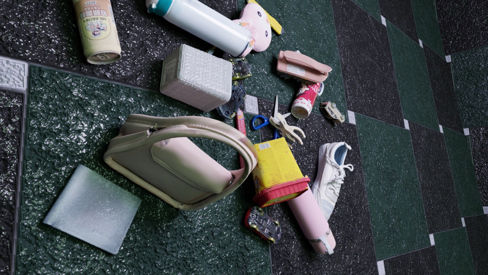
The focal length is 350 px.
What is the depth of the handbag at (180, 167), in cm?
54.2
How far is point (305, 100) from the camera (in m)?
0.953
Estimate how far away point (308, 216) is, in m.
0.818
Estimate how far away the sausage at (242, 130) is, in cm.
78.7
